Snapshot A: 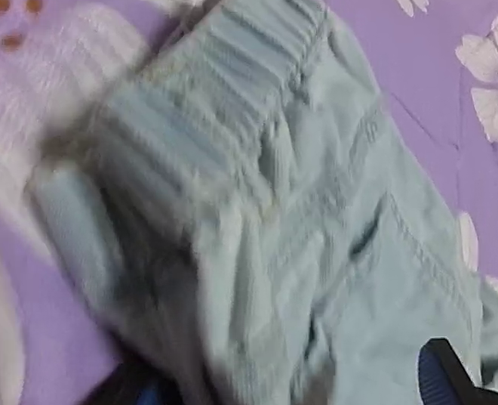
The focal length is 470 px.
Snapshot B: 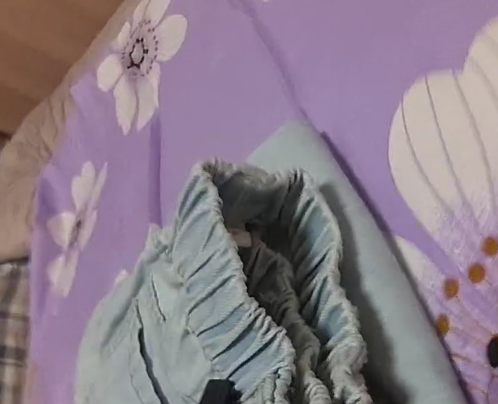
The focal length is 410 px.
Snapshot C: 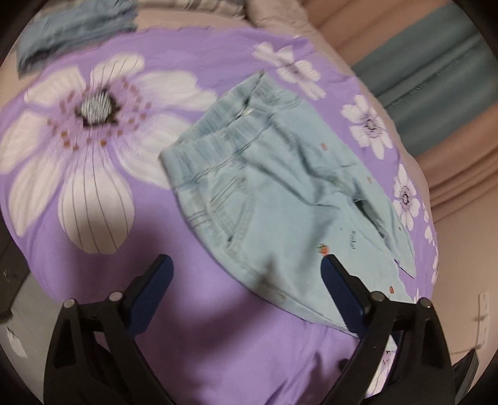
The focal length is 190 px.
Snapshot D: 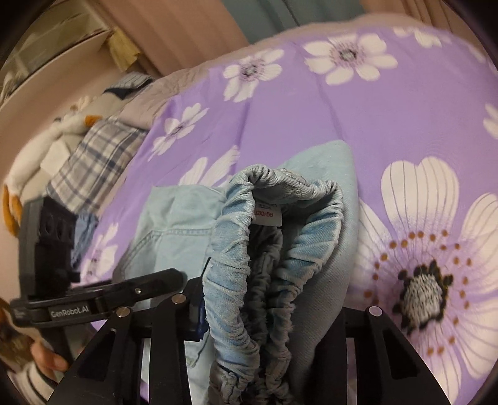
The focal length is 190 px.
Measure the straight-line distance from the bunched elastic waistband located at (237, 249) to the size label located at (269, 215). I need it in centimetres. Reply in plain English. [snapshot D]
Straight-line distance, the bunched elastic waistband located at (237, 249) to the size label located at (269, 215): 2.6 cm.
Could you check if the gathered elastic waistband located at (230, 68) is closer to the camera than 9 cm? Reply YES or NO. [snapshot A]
NO
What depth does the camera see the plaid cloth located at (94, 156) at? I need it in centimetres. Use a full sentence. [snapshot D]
In camera coordinates, the plaid cloth located at (94, 156) has a depth of 64.1 cm.
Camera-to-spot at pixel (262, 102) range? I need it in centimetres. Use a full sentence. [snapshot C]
From where the picture was taken, the spot at pixel (262, 102) is about 22.8 cm away.
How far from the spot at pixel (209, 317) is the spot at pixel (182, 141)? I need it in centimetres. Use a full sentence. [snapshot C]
Measured in 3D, the distance from the spot at pixel (182, 141) to the spot at pixel (209, 317) is 14.1 cm.
